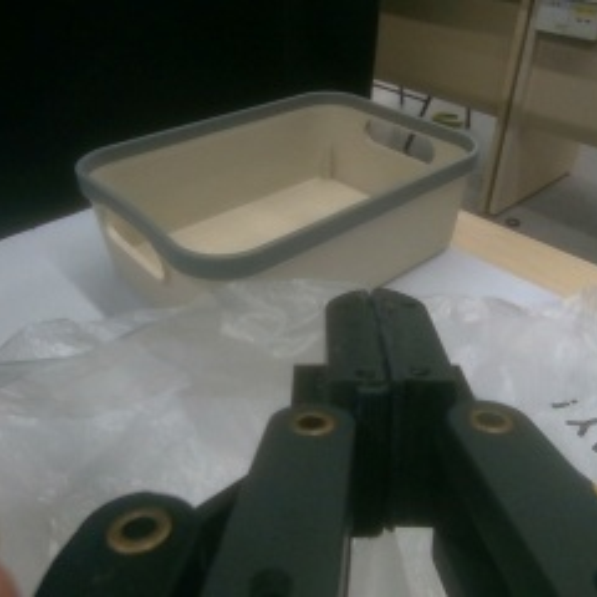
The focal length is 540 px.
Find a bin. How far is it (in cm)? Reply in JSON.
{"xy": [319, 245], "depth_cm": 33.7}
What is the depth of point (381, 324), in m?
0.098
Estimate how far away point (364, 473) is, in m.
0.079
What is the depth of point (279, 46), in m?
1.079
